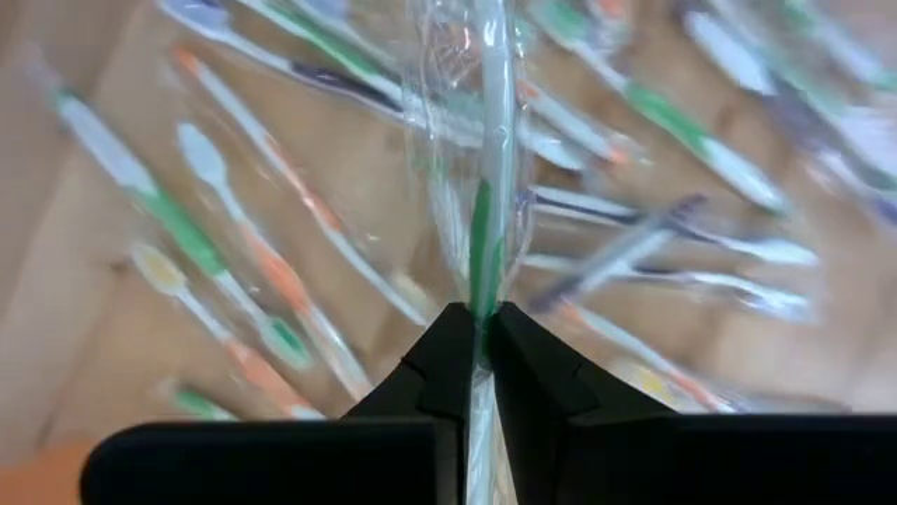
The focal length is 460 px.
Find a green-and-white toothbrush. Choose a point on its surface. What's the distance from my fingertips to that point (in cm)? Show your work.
Where the fingertips would meet: at (490, 328), depth ≈ 10.9 cm
Green-and-white toothbrush: at (94, 135), depth ≈ 22.3 cm
Forward = object depth − fingertip depth = 22.3 − 10.9 = 11.4 cm
Right of the fingertips ≈ -18.4 cm
Down from the fingertips ≈ -7.5 cm
Total distance = √(forward² + right² + down²) = √(11.4² + (-18.4)² + (-7.5)²) = 22.9 cm
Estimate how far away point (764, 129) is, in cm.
25.3
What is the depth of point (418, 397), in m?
0.063
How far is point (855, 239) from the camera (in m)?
0.264
